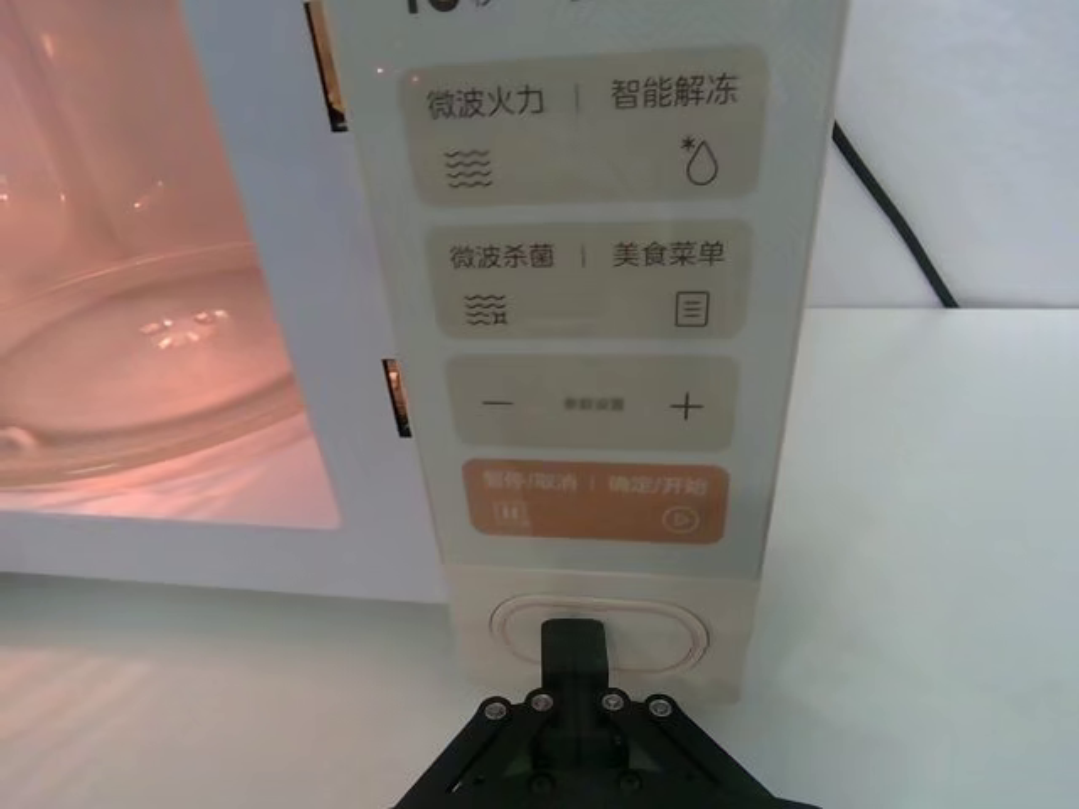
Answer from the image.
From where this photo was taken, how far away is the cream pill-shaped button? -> about 6.8 inches
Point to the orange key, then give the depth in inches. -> (592, 503), 6.0 inches
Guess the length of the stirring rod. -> can't see any stirring rod
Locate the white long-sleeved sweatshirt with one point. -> white long-sleeved sweatshirt not found
